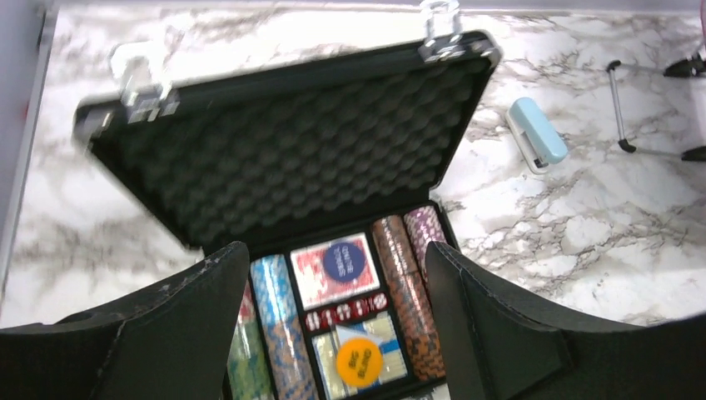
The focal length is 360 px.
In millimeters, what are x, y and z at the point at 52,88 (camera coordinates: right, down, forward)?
(-404, -153, 474)

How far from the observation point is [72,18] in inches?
20.02

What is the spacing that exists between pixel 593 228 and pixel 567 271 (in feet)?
0.250

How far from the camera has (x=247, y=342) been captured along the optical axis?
36.7 cm

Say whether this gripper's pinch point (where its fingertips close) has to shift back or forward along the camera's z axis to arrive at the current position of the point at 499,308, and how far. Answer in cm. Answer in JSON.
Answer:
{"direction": "back", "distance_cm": 6.9}

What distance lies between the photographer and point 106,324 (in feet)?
0.218

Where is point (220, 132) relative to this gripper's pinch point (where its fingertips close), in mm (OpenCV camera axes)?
(-92, -71, 114)

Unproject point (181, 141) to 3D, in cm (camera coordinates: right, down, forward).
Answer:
(-12.6, -4.5, 25.9)

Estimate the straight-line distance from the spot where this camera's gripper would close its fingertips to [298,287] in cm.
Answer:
27.5

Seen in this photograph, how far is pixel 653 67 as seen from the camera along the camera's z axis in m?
0.590

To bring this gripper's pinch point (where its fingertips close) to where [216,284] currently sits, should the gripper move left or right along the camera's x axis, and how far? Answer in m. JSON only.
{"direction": "left", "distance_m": 0.037}

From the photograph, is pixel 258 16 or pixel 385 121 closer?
pixel 385 121

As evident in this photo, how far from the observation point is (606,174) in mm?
521

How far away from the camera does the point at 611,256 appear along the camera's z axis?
19.08 inches

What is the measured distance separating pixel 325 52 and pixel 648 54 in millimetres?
540

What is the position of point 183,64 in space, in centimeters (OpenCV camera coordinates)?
(-24.3, -19.6, 50.4)

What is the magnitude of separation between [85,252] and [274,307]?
24.1 cm

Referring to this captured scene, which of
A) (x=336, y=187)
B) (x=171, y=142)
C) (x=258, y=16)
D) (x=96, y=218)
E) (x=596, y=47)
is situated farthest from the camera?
(x=596, y=47)

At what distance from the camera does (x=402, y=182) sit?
42.1 centimetres

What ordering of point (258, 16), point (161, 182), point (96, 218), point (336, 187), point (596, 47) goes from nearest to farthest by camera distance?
point (161, 182) < point (336, 187) < point (96, 218) < point (258, 16) < point (596, 47)

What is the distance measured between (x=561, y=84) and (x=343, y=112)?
17.50 inches

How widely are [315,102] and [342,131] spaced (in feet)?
0.159

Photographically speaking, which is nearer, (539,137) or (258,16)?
(539,137)

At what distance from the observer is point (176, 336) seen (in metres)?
0.087

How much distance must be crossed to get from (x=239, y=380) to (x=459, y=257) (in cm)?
31.8

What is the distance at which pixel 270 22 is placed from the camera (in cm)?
54.0

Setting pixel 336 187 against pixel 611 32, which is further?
pixel 611 32
